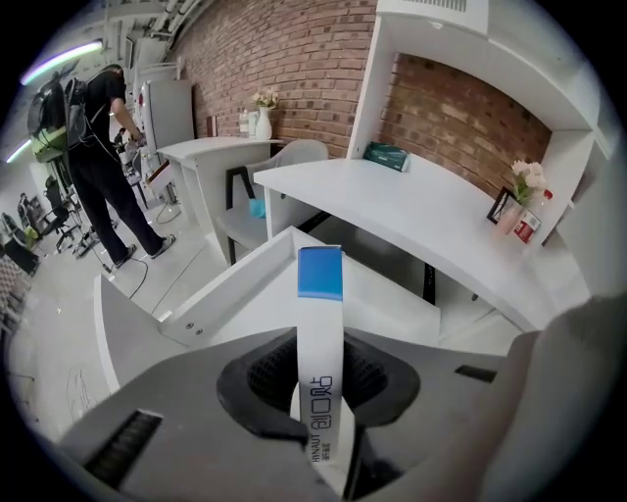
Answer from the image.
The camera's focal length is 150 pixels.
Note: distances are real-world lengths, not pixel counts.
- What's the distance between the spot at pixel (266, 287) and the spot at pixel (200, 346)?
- 171 mm.
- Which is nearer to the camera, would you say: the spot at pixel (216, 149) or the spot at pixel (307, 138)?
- The spot at pixel (216, 149).
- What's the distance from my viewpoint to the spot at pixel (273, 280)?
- 314 mm.
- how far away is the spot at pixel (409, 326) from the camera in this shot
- 252 mm.
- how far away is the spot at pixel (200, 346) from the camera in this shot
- 195 mm.
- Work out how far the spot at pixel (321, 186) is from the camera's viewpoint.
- 201 mm.
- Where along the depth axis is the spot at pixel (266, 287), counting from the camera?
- 300 mm.
